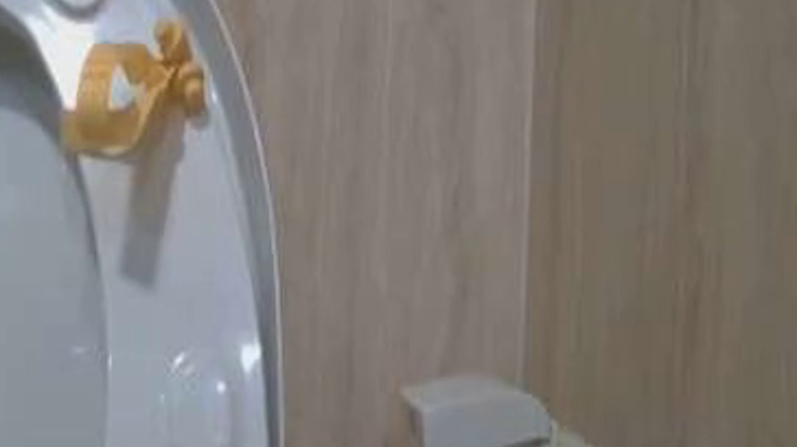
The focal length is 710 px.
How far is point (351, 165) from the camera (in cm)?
69.4
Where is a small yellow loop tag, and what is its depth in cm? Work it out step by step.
Pixel: (169, 79)
Endpoints: (66, 114), (200, 66)
Apparent size = √((200 − 66)² + (114 − 66)²) = 142 px
Real size ≈ 7.0 cm
Distance = focal length × real size ÷ apparent size = 710 × 7.0 ÷ 142 = 35.0 cm
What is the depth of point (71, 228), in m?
0.414
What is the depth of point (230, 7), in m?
0.690
